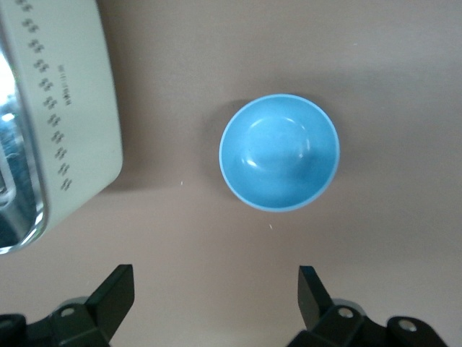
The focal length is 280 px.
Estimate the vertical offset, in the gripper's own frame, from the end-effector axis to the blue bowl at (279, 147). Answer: 8.1 centimeters up
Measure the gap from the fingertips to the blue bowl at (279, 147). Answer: 22.4 centimeters
